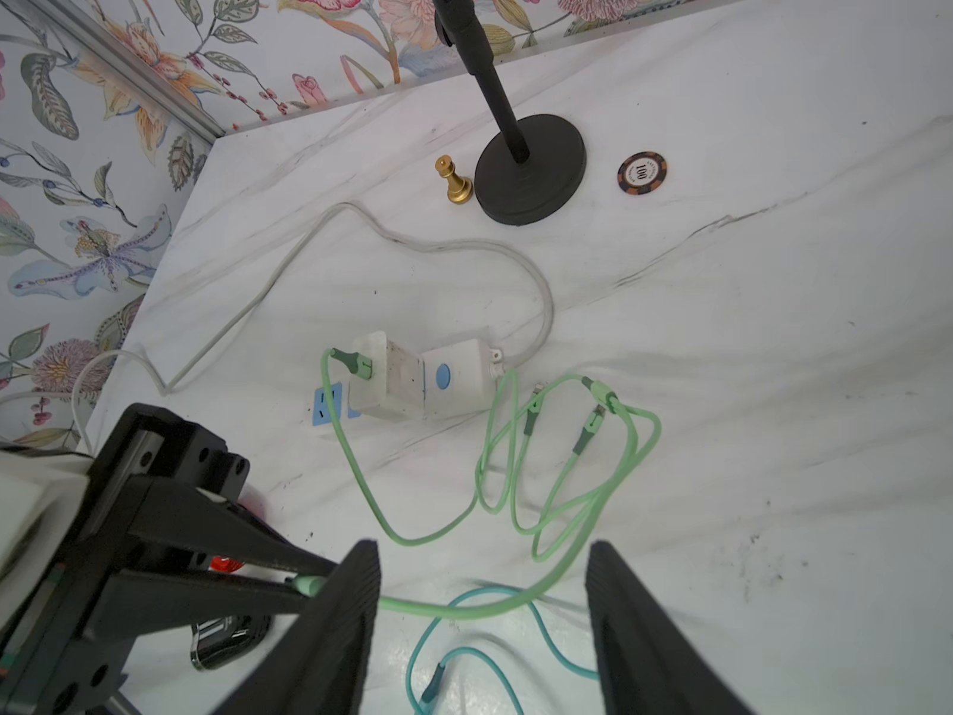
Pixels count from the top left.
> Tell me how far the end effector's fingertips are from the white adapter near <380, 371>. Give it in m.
0.210 m
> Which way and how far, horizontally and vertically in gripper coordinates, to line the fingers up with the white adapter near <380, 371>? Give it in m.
left: 0.075 m, then down: 0.058 m
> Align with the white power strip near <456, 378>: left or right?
left
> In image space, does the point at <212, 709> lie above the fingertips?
no
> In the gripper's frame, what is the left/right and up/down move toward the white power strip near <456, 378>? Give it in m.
left: 0.023 m, then down: 0.081 m
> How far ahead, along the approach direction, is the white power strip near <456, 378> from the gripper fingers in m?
0.216 m
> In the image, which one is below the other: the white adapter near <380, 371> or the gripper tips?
the gripper tips
